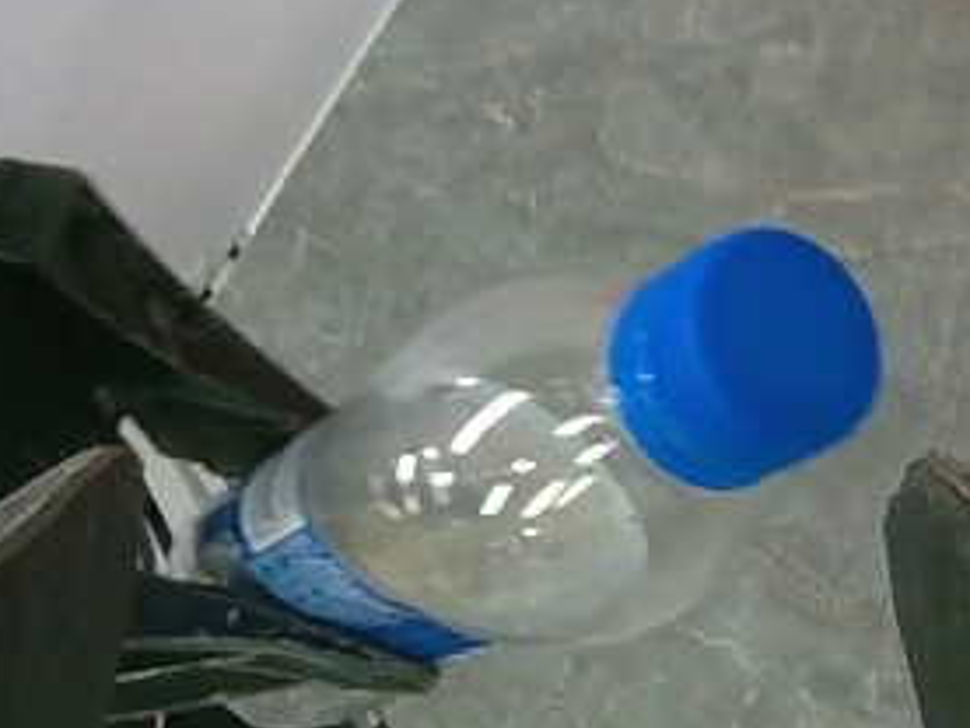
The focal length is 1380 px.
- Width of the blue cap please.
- Just about 1.3 inches.
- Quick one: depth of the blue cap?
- 6.5 inches from the camera.
